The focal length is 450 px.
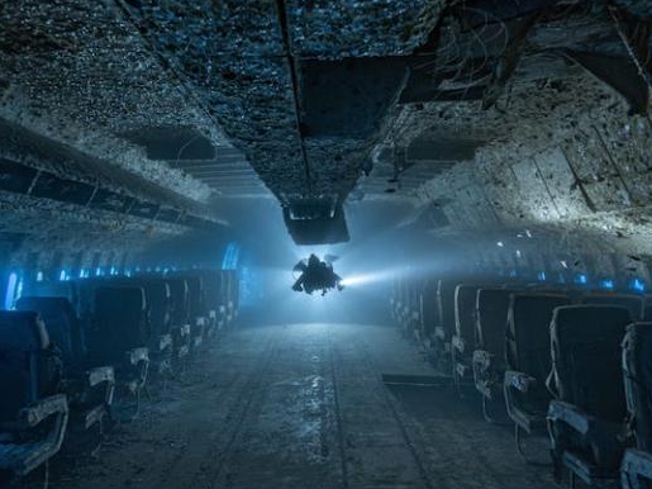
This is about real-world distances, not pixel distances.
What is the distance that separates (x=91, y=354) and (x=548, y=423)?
608 cm

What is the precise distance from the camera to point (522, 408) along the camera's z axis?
4742 millimetres

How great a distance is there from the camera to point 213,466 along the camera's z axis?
15.4 ft

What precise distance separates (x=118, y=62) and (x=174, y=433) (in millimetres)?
4487

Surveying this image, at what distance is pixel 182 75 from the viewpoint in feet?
7.11

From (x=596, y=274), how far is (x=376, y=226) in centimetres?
1023

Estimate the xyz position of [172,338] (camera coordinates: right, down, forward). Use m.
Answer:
(-2.90, 1.80, 8.16)

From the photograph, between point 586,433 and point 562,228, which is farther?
point 562,228

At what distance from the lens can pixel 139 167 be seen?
6719 millimetres

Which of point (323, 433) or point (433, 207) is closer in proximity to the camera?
point (323, 433)

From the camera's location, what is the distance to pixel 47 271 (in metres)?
7.96

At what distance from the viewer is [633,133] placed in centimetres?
465

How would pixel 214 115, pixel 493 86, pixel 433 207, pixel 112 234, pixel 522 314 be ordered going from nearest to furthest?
pixel 214 115 < pixel 493 86 < pixel 522 314 < pixel 112 234 < pixel 433 207

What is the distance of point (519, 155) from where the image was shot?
6.53 m

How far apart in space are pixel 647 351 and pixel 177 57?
3.62 m

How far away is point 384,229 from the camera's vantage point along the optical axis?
18529mm

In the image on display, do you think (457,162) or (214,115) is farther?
(457,162)

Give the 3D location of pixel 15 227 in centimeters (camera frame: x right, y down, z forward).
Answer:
(-444, -22, 622)

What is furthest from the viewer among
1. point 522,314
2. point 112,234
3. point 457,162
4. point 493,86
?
point 112,234

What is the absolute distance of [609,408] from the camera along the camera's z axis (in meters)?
4.05

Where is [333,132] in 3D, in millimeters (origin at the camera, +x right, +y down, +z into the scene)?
(32, -662, 2806)

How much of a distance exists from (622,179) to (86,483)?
6.56 meters

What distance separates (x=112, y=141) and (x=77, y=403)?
3.25 m
